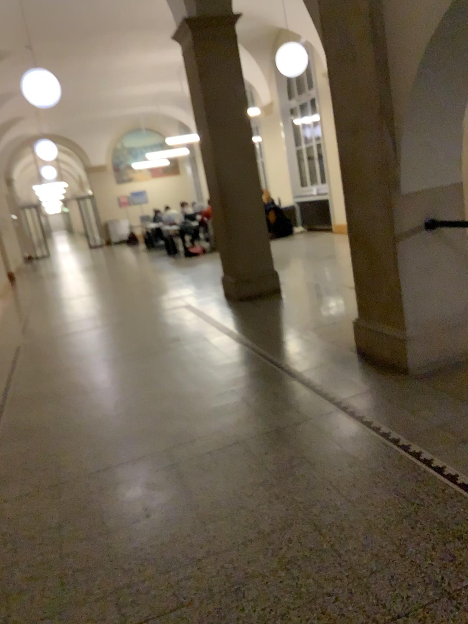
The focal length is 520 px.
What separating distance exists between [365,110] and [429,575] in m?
2.58

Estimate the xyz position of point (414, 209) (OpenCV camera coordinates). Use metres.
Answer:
(1.14, -0.60, 3.28)

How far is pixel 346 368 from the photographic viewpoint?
12.1ft

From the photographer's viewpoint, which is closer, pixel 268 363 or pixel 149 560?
pixel 149 560

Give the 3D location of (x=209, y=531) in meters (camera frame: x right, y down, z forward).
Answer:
(-0.10, 0.95, 2.19)

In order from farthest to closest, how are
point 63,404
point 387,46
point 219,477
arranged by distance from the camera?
point 63,404
point 387,46
point 219,477

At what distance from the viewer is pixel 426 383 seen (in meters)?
3.25

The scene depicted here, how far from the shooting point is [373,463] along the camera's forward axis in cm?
246

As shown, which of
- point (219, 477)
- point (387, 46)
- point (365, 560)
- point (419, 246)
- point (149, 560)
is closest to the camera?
point (365, 560)

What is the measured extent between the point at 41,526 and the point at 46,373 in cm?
253

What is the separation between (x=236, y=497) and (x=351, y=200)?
2129 millimetres

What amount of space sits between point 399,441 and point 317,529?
75 centimetres

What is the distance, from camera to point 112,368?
464 centimetres

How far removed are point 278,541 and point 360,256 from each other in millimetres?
2041

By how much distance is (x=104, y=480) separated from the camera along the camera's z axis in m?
2.76

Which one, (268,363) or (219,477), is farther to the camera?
(268,363)

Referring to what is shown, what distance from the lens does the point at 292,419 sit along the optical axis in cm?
309

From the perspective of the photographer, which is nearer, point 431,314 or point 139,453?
point 139,453

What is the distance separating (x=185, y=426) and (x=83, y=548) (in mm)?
1115

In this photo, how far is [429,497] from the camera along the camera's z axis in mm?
2145

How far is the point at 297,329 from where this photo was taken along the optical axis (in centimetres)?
479

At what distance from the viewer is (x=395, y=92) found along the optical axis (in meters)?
3.03

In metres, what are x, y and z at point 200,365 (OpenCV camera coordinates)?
(-0.27, 0.50, 4.33)
